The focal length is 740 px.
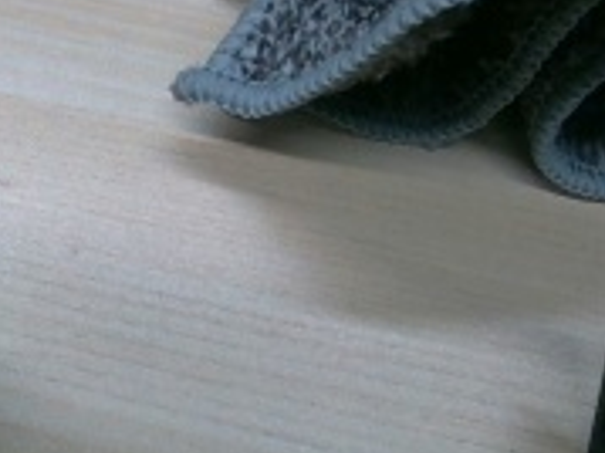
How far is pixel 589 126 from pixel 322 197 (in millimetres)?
44

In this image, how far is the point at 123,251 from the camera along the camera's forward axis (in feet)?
0.36

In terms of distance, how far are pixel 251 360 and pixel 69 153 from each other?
0.05 metres

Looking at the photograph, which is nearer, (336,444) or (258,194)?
(336,444)

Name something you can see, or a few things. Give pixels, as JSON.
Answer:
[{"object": "crumpled grey cloth", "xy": [569, 38]}]

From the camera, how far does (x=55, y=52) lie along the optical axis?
0.426 ft

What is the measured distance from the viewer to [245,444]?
0.10 meters

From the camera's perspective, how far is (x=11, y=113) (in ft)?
0.40

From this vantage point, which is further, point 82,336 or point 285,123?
point 285,123

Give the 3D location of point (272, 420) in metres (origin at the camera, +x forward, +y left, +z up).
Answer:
(0.099, 0.004, -0.026)

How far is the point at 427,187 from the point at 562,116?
0.071ft

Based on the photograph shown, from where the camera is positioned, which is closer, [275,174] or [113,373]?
[113,373]

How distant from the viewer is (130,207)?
0.11 m

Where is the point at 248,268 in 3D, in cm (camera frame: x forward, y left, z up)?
(11.1, 0.8, -0.6)

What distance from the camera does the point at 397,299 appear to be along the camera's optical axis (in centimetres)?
11.2

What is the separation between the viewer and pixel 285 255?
4.45 inches

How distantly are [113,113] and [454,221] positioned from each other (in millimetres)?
59

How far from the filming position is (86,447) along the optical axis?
93 mm
